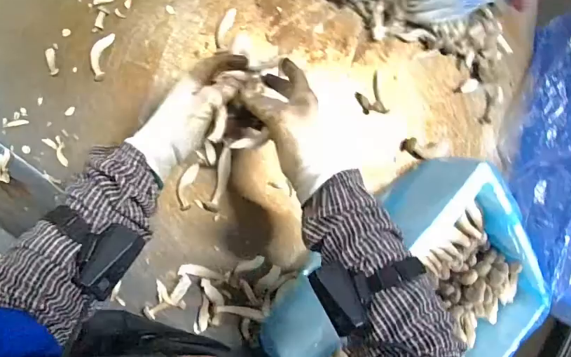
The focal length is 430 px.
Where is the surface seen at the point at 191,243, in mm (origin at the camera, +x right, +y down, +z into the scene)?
(-134, 94, 605)

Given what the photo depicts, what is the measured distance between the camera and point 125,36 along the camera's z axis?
569 millimetres

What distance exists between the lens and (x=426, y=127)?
70.7 centimetres

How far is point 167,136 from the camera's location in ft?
1.43

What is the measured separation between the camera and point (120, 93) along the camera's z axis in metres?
0.57

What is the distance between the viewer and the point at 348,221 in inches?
16.93

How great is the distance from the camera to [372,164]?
68.2 cm

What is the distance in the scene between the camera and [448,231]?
59.0cm

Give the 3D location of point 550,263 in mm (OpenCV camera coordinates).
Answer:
(477, 129, 634)

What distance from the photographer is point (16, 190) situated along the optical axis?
524 mm

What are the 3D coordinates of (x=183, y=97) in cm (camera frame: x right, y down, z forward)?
(-10.8, -8.8, 44.9)

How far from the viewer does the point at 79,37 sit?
0.55 metres
